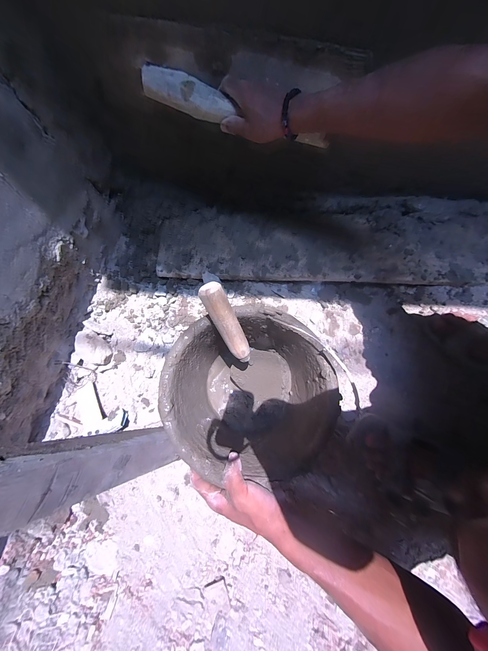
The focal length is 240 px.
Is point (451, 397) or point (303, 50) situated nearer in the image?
point (303, 50)

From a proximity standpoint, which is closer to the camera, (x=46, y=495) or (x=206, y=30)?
(x=46, y=495)

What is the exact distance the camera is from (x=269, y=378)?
1.468 ft

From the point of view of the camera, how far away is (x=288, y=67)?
0.36 m

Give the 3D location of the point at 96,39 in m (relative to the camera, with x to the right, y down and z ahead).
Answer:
(-0.216, -0.419, 0.352)

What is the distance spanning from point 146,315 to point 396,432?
56.3 cm

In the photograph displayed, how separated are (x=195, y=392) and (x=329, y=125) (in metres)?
0.46

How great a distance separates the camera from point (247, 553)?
1.461 feet

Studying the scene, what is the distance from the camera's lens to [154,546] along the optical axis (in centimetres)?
44.6

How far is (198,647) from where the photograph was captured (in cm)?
40.7

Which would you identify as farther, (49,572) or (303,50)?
(49,572)

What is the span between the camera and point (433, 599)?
0.887ft

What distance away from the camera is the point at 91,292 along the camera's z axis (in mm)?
541

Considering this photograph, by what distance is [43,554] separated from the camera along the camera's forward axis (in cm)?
44.3

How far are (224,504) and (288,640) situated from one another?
0.34m

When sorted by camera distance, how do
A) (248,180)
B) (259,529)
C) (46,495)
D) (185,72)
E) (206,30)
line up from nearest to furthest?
(46,495), (259,529), (206,30), (185,72), (248,180)

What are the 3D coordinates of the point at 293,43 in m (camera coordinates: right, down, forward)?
(0.070, -0.402, 0.342)

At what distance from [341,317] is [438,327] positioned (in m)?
0.19

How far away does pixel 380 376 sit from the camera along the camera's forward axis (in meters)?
0.50

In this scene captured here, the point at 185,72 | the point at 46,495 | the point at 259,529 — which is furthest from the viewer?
the point at 185,72

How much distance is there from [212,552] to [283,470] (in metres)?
0.27

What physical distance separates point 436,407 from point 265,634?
0.50 m

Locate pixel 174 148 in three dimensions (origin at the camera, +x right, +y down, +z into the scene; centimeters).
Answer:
(-15.3, -39.0, 53.0)
